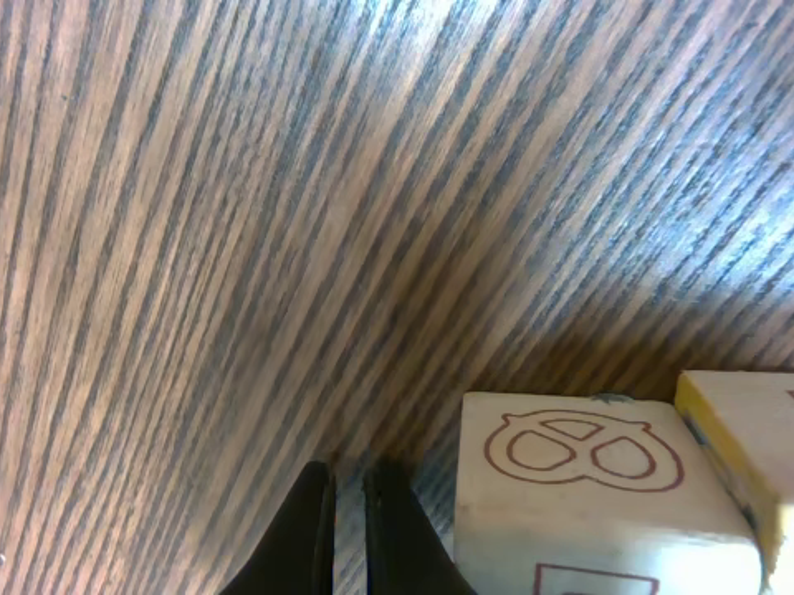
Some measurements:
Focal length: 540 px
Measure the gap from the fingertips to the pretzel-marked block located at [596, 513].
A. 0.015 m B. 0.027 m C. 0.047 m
C
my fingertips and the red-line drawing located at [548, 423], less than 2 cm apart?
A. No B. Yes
A
